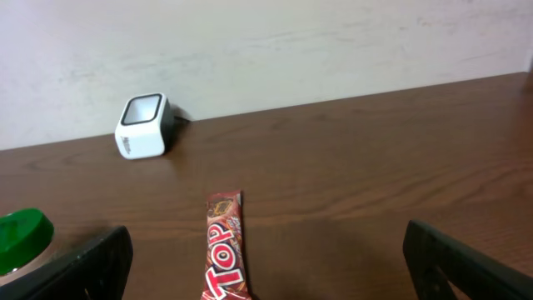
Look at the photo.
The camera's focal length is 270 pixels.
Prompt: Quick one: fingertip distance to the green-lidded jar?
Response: approx. 266 millimetres

